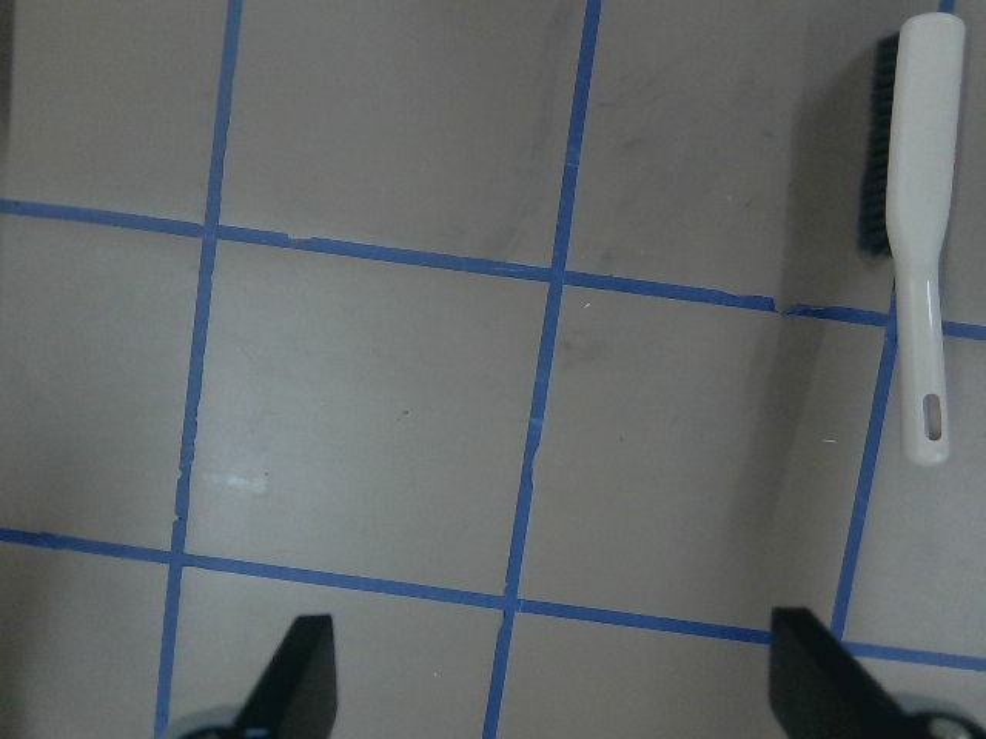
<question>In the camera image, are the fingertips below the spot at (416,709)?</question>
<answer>No.</answer>
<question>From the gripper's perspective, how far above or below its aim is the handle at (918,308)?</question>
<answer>Roughly 7.0 centimetres up.</answer>
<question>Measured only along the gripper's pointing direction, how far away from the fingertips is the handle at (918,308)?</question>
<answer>28.9 centimetres or so.</answer>
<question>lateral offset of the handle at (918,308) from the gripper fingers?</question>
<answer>Looks like 25.0 centimetres to the right.</answer>
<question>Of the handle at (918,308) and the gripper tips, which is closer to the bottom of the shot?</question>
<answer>The gripper tips are closer to the bottom edge than the handle at (918,308).</answer>
